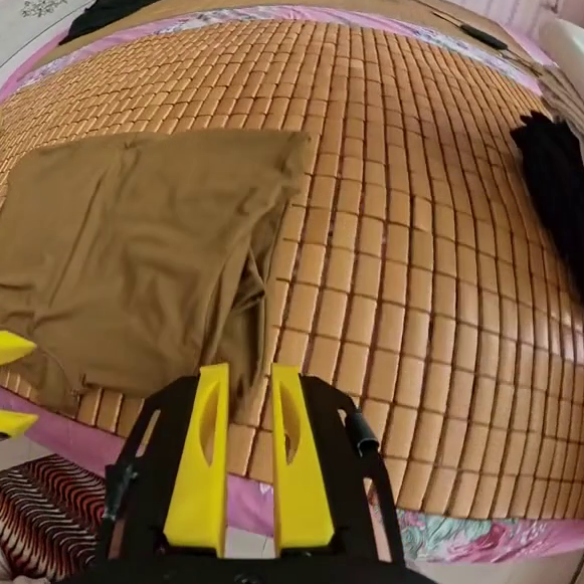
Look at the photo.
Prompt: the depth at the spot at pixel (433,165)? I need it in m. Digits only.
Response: 0.290

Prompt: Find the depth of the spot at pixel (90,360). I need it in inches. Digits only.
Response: 7.9

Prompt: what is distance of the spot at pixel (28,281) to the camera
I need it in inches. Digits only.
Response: 9.2

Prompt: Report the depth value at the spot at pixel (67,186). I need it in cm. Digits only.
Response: 28.7

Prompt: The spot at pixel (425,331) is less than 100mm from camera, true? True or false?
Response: false

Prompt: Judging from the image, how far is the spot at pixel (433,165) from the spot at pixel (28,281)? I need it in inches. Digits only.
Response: 18.4

